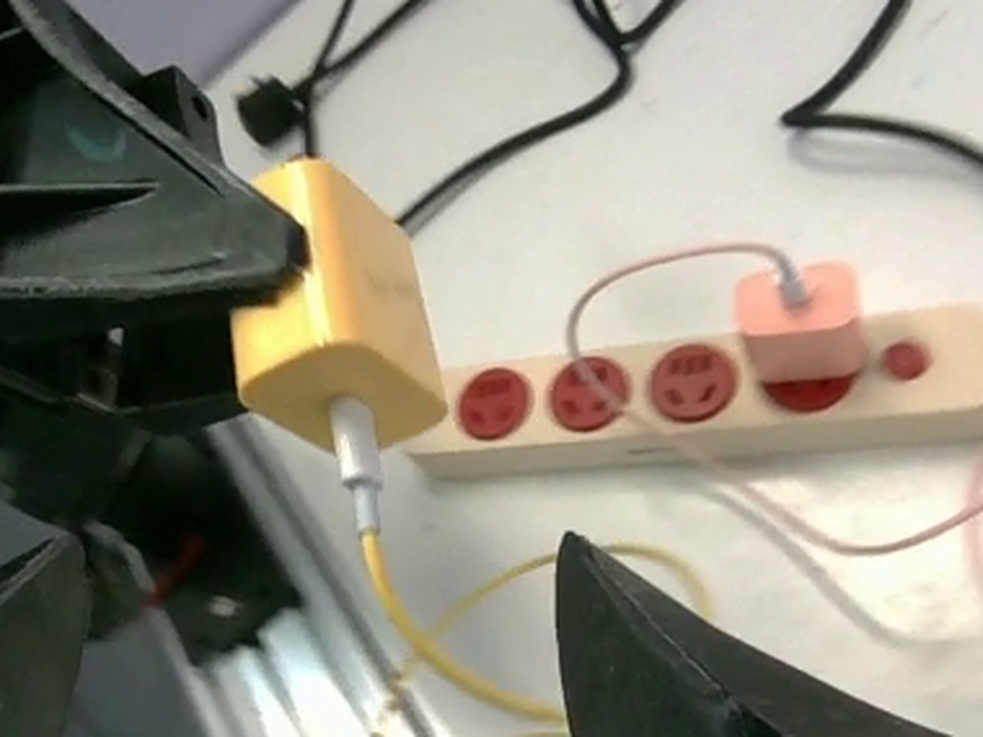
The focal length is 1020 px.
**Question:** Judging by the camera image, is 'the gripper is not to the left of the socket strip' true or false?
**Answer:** false

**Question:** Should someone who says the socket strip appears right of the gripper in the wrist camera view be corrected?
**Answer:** no

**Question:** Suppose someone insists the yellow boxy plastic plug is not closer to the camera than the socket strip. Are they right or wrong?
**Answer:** wrong

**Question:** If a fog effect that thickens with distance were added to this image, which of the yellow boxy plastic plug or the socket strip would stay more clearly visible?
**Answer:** the yellow boxy plastic plug

